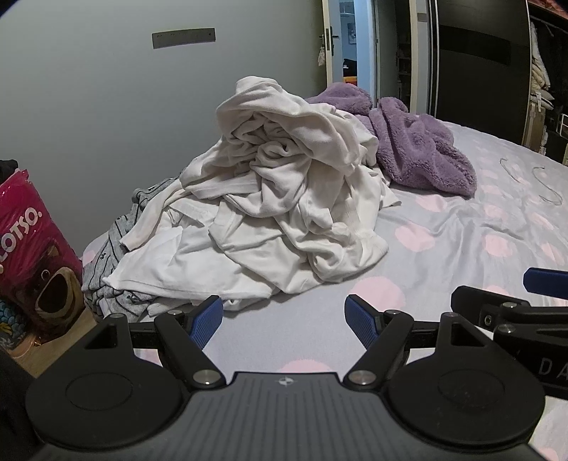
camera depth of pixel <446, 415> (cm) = 4
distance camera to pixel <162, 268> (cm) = 34
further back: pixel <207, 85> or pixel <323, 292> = pixel <207, 85>
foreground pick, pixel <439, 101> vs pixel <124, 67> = pixel <124, 67>
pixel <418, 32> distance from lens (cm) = 163
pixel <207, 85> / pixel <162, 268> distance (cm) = 145
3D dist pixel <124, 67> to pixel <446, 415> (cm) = 156
